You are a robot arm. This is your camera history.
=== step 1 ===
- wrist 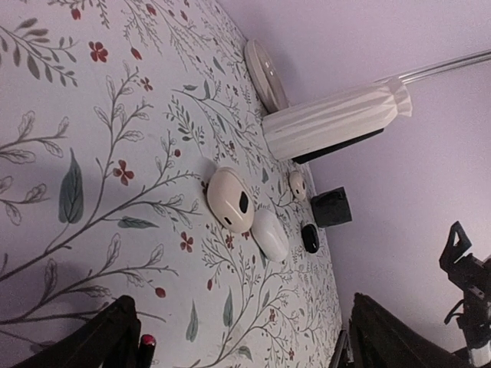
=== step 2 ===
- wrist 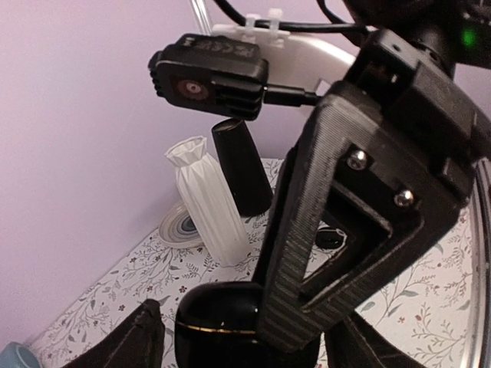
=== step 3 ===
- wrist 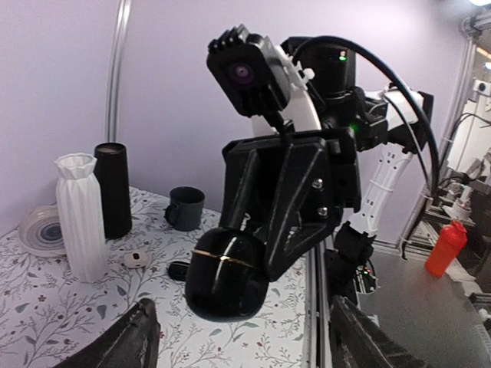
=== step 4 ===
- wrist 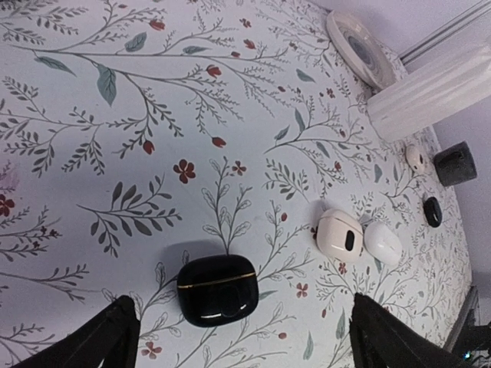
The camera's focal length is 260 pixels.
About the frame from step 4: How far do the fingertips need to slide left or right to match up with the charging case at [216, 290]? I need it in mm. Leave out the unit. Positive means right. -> -16
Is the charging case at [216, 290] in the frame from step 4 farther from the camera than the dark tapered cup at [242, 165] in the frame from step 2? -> No.
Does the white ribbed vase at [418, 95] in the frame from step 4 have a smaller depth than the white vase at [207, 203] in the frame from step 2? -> Yes.
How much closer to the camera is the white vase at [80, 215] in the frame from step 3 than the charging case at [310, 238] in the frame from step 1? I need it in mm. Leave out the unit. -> 83
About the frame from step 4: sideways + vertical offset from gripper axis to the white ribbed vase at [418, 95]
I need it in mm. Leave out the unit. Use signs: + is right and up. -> (236, 68)
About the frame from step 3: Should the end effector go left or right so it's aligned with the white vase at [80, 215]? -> left
